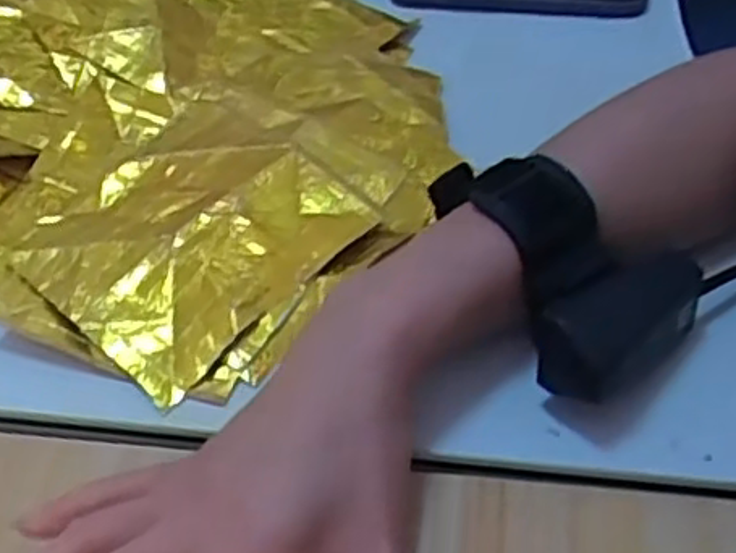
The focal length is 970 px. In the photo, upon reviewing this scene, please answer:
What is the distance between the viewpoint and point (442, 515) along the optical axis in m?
0.35

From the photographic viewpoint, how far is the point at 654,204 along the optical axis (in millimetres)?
395

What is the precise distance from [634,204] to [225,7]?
265mm

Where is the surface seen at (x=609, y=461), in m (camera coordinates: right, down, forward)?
(0.085, 0.066, 0.349)

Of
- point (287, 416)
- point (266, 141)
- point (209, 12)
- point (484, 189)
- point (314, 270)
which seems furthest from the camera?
point (209, 12)

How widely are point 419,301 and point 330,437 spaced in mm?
58

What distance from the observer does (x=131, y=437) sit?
0.38 meters

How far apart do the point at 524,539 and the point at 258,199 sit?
7.15 inches

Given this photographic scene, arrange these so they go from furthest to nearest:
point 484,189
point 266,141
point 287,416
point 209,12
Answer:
1. point 209,12
2. point 266,141
3. point 484,189
4. point 287,416

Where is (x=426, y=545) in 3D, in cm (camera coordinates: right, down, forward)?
(2.0, 9.5, 34.4)

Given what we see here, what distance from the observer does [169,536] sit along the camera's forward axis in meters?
0.30

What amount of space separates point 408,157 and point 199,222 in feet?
0.33

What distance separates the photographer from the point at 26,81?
1.617 ft

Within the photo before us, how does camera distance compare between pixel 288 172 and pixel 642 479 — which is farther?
pixel 288 172

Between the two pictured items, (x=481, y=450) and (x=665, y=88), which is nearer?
(x=481, y=450)

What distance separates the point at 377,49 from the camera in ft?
1.73

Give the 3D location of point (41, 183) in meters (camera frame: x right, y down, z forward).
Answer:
(-0.156, -0.044, 0.455)

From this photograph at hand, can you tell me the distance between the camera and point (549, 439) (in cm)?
35.4

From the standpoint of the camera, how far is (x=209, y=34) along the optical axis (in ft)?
1.71

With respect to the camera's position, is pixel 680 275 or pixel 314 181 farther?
pixel 314 181

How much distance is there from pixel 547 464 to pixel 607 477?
21 millimetres

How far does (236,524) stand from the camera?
300 mm

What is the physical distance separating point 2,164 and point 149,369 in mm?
153
